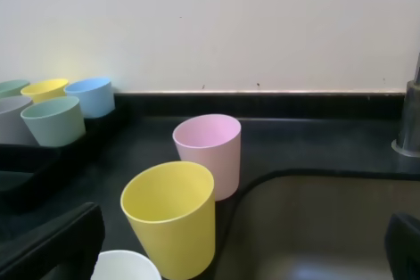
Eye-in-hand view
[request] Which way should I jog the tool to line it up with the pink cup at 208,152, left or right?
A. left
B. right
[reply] A.
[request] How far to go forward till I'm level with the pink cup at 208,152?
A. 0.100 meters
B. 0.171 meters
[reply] B.
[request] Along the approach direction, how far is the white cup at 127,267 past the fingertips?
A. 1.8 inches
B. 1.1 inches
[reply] A.
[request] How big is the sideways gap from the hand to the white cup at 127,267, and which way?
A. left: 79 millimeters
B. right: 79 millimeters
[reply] A.
